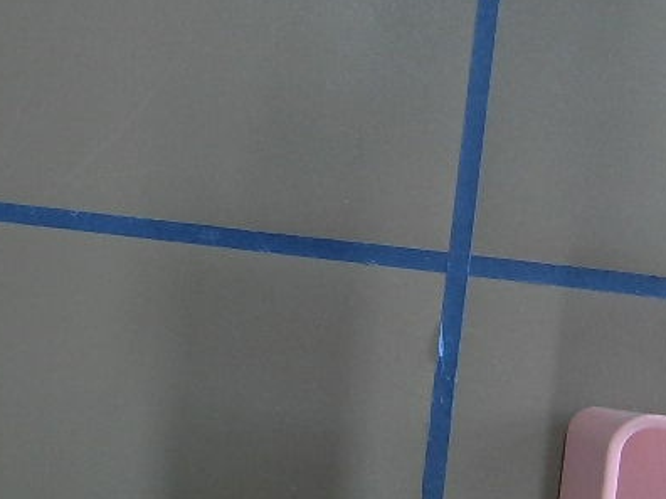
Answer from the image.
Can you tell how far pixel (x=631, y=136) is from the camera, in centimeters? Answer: 37 cm.
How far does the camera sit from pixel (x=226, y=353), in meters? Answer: 0.38 m.
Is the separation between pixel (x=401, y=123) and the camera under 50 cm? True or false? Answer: True.
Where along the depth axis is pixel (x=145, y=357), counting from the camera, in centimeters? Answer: 38 cm.
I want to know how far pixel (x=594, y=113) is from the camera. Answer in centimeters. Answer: 37 cm.
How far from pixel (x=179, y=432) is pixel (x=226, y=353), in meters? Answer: 0.04 m.
